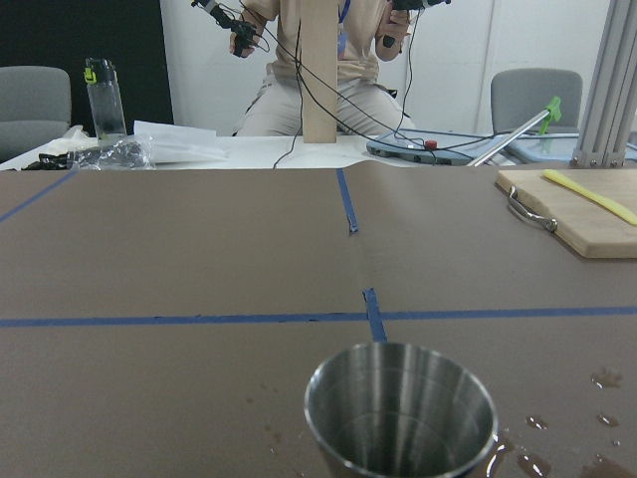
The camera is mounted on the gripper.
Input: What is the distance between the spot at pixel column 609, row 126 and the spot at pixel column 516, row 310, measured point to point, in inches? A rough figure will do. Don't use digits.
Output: eighteen inches
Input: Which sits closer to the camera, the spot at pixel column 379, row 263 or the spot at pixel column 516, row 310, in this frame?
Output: the spot at pixel column 516, row 310
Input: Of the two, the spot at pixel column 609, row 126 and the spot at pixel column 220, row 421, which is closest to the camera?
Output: the spot at pixel column 220, row 421
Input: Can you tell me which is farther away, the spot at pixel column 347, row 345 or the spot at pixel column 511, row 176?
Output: the spot at pixel column 511, row 176
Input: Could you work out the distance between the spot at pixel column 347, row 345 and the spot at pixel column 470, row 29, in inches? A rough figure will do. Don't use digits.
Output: ninety-nine inches
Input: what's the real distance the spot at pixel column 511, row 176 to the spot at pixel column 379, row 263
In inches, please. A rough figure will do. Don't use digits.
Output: eleven inches
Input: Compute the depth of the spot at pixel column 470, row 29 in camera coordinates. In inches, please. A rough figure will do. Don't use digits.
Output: ninety-five inches
